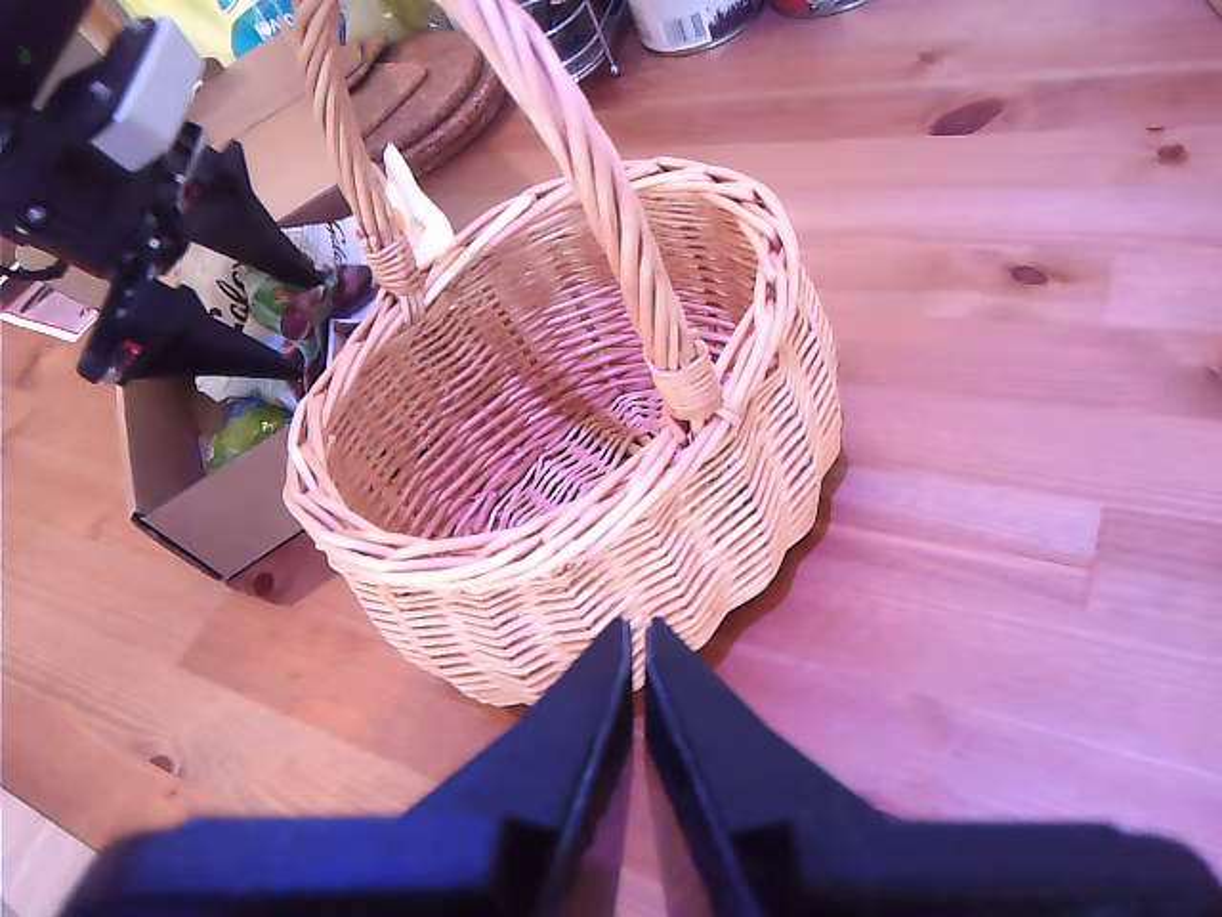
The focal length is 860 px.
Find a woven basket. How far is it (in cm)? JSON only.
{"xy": [573, 442], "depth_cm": 43.1}
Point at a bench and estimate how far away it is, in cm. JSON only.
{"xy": [993, 383], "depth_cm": 38.3}
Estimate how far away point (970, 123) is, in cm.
49.3
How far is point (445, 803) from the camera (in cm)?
8.0
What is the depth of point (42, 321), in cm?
75.6
